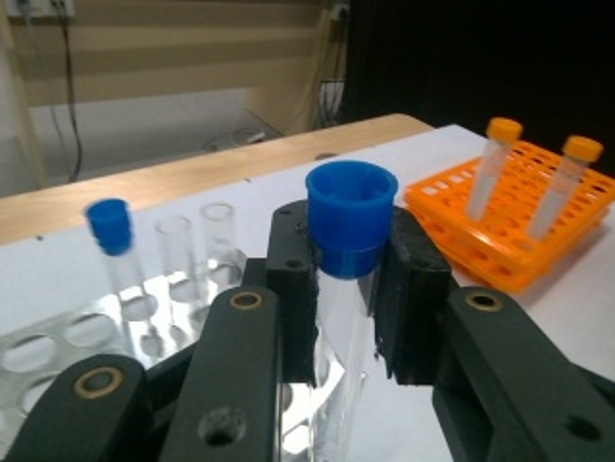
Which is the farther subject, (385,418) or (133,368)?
(385,418)

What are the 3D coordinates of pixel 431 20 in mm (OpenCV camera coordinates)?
(398, -676, 1345)

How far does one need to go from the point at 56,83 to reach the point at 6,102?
1.080m

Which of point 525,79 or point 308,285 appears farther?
point 525,79

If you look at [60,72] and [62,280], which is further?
[60,72]

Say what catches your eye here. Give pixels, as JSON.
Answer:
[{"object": "blue-capped clear tube", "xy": [348, 253]}]

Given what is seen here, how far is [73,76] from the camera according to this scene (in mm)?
1324

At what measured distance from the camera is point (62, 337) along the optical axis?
253mm

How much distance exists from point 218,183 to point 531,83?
1.023 meters

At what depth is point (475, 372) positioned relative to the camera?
0.063 m

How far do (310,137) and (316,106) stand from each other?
146.1 centimetres

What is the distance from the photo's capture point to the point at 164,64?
1497mm

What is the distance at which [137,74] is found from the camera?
1.458 m

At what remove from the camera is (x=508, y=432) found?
0.174ft

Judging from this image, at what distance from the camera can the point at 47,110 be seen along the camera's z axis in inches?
52.47

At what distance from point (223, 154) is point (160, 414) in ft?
1.595

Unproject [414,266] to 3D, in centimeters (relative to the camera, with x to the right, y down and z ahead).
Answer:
(2.0, 0.7, 8.0)

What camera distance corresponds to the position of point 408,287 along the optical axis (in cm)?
8.0
